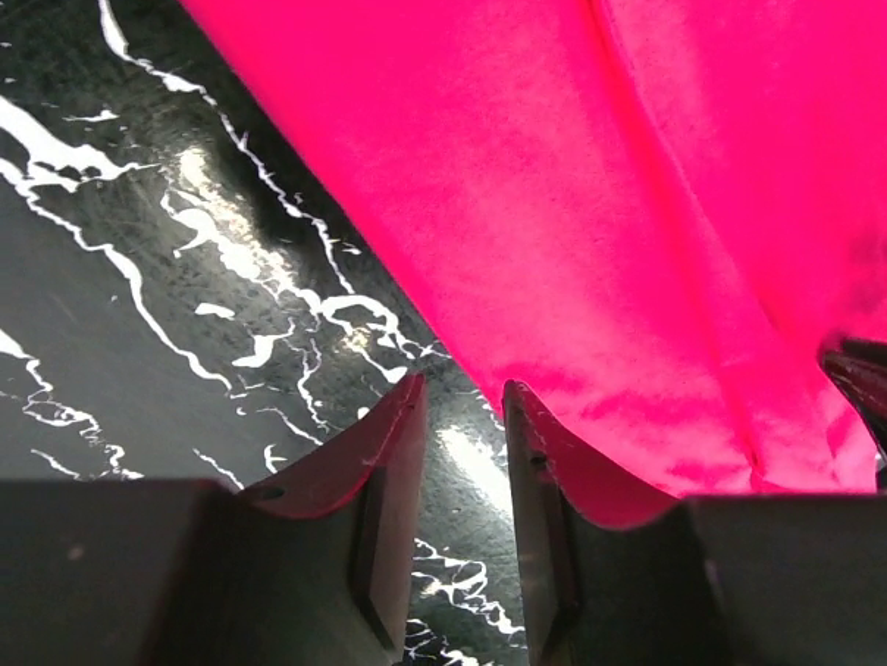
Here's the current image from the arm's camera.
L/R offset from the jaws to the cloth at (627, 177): Right: 55 millimeters
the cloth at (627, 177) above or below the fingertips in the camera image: Above
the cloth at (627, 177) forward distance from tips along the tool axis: 83 millimeters
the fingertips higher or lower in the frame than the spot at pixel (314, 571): Higher
